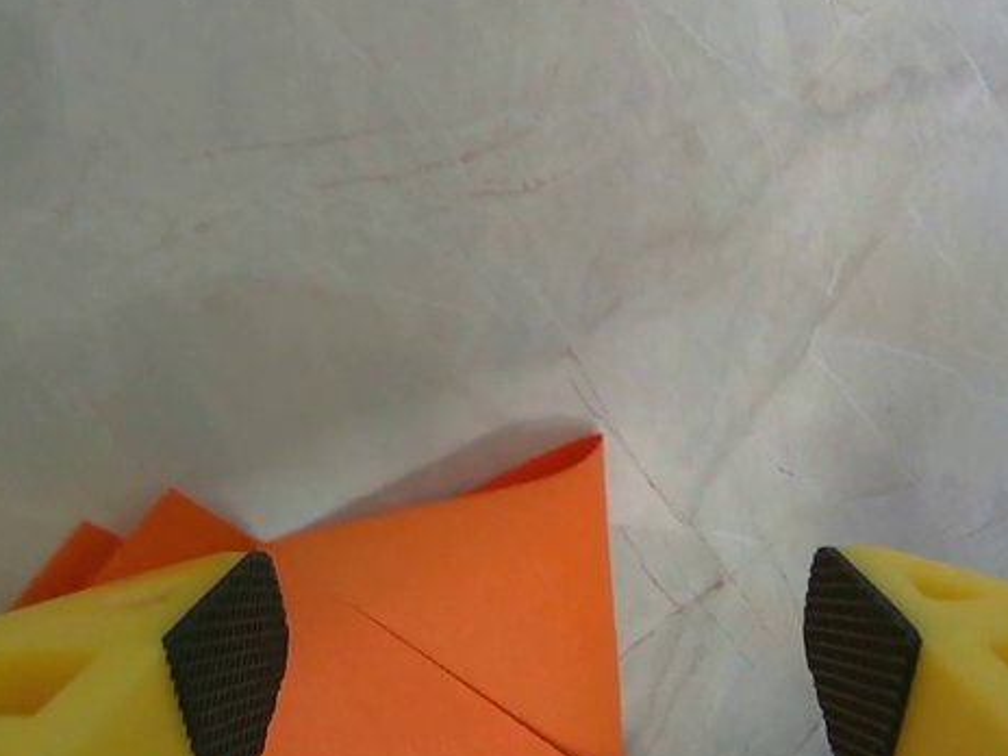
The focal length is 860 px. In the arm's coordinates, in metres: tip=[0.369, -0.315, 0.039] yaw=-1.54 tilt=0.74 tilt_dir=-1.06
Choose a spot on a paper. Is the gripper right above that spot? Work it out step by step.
Paper: pixel (452, 657)
Going straight down, the gripper lands at: (439, 529)
Offset right in the image: about 0.001 m
Offset up in the image: about -0.019 m
Image right, in the arm's axes = (cos(yaw), sin(yaw)) = (cos(-1.54), sin(-1.54)) = (0.031, -1.000)
Image up, in the arm's axes = (-sin(yaw), cos(yaw)) = (1.000, 0.031)
Move = offset right * image right + offset up * image up = 0.001 * (0.031, -1.000) + (-0.019) * (1.000, 0.031) = (-0.019, -0.002) m
New position = tip + move = (0.369, -0.315) + (-0.019, -0.002) = (0.350, -0.317) m
Length of the move = sqrt((-0.019)^2 + (-0.002)^2) = 0.019 m
Lined up (within 0.02 m)? 0.019 < 0.02, so yes
